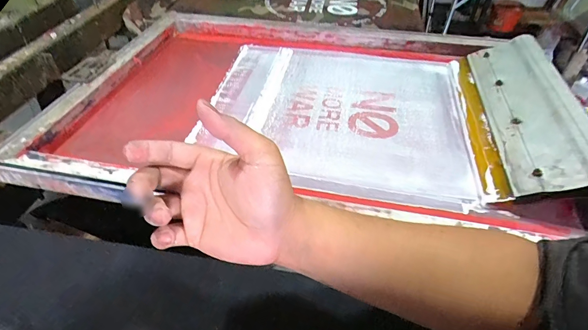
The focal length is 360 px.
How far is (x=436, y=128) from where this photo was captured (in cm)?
49.9

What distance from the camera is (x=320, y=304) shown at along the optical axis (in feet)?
0.99

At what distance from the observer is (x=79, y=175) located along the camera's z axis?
1.268ft

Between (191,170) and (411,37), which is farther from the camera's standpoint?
(411,37)

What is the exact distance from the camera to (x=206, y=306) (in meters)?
0.30

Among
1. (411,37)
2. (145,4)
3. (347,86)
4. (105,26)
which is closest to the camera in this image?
(347,86)

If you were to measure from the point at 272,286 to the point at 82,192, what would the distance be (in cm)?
24.4

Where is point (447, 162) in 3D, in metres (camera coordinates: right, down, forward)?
(0.186, -0.003, 0.448)

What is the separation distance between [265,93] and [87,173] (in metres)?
0.29

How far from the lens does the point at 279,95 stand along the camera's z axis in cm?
57.2

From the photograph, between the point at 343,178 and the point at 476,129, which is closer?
the point at 343,178

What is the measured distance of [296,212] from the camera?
238 mm

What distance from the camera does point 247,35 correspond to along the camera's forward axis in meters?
0.74

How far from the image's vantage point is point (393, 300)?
0.25m

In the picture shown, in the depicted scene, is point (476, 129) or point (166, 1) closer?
point (476, 129)

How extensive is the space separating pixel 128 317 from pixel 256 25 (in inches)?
23.73

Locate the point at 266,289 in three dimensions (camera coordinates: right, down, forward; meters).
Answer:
(-0.024, 0.110, 0.313)

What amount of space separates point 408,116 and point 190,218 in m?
0.37

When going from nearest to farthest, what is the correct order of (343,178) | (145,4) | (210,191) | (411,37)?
(210,191), (343,178), (411,37), (145,4)

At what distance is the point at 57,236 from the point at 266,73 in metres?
0.41

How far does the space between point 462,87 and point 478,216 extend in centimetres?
25.5

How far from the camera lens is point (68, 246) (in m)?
0.34

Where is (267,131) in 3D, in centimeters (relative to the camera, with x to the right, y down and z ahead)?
(-3.8, -4.8, 50.4)
